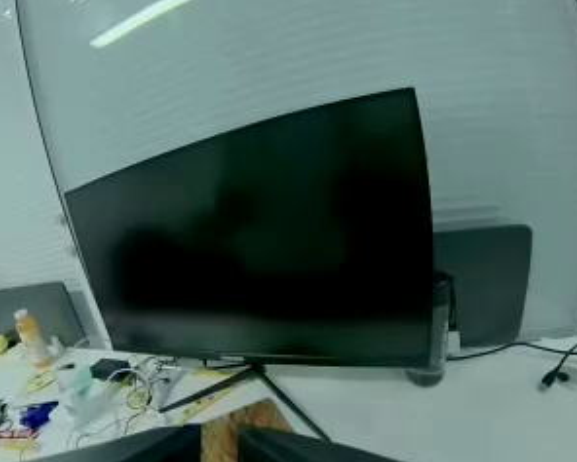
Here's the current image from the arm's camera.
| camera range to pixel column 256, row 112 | 0.56 metres |
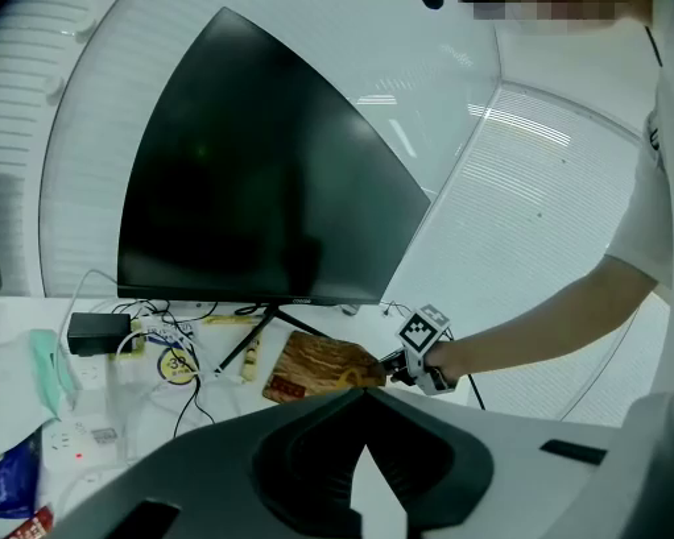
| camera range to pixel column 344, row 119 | 0.27 metres |
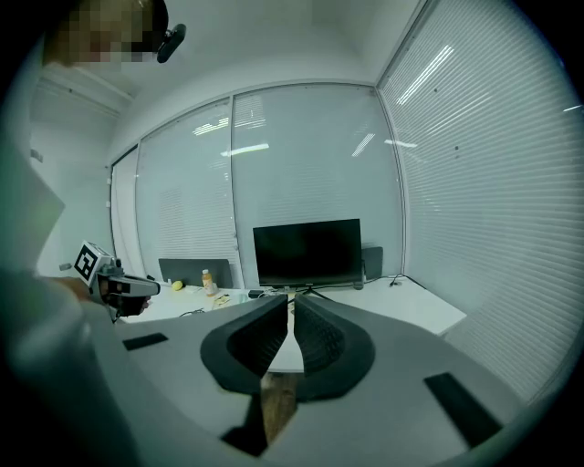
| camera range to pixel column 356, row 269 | 0.73 metres |
